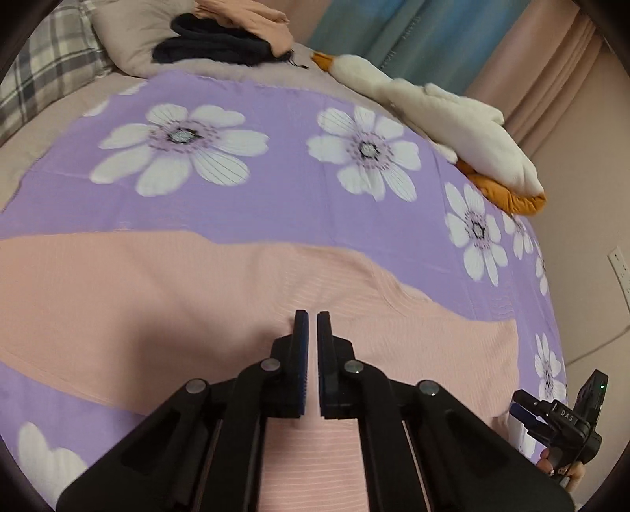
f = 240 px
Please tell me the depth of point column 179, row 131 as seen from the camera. 0.269m
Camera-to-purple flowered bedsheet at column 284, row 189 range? 0.288m
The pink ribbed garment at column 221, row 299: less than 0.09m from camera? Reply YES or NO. NO
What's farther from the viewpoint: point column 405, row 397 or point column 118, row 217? point column 118, row 217
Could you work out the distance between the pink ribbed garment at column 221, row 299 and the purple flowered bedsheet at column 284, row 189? 0.167m
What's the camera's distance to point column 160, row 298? 0.149m
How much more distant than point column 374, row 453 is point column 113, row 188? 0.137m
